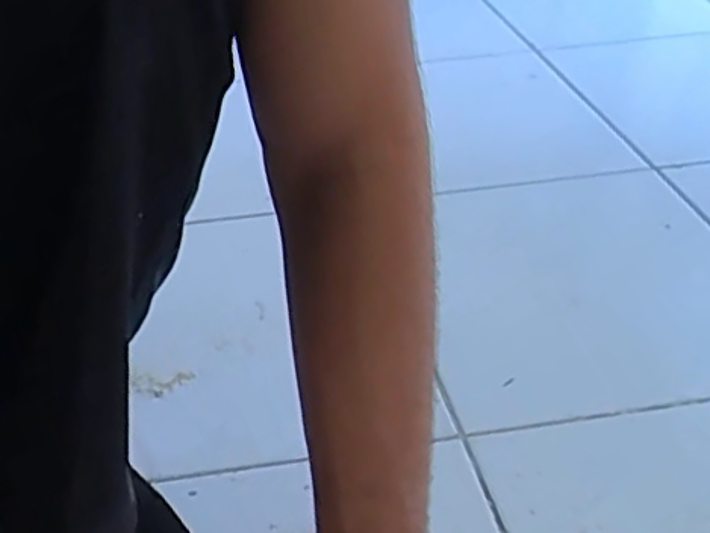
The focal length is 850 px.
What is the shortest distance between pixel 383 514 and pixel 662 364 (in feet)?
1.716

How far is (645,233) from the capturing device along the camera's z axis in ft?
2.864

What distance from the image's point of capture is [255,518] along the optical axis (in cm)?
53.7

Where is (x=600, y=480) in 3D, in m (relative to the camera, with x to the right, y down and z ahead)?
(0.157, 0.139, 0.566)

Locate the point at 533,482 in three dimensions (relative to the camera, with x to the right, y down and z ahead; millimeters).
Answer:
(114, 140, 561)

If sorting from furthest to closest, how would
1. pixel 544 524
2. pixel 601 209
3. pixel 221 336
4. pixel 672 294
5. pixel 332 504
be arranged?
pixel 601 209
pixel 672 294
pixel 221 336
pixel 544 524
pixel 332 504

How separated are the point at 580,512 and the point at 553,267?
47.4cm

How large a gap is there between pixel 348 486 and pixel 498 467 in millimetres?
214

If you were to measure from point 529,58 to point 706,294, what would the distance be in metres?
0.446

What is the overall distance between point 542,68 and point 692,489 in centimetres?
65.7

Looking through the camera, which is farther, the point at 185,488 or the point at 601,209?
the point at 601,209

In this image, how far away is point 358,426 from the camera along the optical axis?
1.219ft

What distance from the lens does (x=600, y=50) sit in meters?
1.516

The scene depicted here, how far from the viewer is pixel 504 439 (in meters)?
0.589

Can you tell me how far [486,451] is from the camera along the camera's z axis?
576mm

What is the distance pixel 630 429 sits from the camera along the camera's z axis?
0.602 meters

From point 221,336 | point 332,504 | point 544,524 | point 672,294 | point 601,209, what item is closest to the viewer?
point 332,504

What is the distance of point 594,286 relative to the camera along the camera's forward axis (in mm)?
921

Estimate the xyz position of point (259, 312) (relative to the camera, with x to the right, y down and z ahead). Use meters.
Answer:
(-0.079, 0.038, 0.683)

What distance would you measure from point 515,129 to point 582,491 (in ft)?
2.027

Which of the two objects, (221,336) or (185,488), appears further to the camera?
(221,336)

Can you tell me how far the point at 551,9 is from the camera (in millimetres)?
1591
